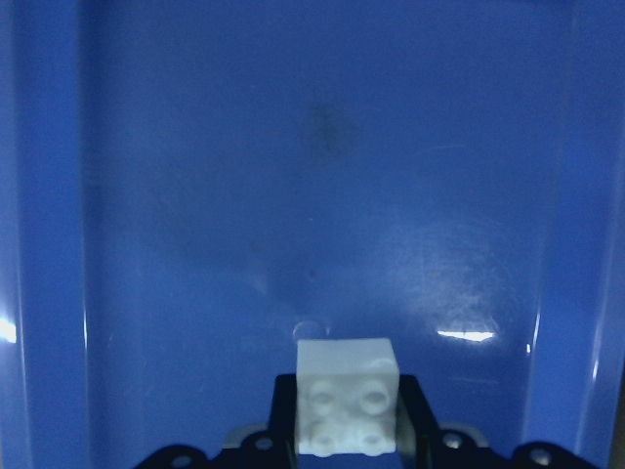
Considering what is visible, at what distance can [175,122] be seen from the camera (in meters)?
0.205

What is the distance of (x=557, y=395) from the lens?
210 mm

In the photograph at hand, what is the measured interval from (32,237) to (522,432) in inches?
9.62

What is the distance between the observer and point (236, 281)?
0.216 m

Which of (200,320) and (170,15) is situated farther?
(200,320)

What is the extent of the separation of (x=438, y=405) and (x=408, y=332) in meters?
0.041

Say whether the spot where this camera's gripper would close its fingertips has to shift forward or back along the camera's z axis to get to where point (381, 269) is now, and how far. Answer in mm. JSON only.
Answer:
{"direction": "forward", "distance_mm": 53}

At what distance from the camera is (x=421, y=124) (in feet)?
0.669

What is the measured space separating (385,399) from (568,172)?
138mm

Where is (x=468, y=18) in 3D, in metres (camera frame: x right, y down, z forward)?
(0.067, -0.095, 0.197)

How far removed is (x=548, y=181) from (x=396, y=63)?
3.44 inches

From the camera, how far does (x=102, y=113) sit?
0.204 meters

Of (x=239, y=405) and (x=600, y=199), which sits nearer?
(x=600, y=199)

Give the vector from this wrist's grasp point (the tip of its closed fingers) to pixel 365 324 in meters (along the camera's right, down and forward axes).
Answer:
(0.012, -0.015, 0.057)

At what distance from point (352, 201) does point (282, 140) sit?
4.2 cm

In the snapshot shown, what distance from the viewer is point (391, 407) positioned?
0.137 metres

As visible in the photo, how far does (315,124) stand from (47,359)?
0.159m

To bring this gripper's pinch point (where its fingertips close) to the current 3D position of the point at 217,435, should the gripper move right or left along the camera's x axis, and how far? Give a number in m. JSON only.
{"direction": "left", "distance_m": 0.062}

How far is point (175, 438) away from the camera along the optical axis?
228 millimetres

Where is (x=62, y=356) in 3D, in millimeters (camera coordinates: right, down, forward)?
(-116, 55, 208)

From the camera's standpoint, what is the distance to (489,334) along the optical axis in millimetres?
218

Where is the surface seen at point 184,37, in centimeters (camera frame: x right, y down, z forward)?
(-5.7, -8.7, 19.9)

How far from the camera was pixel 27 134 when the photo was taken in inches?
7.11

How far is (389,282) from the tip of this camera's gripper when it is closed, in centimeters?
6.9

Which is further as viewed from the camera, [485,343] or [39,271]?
[485,343]
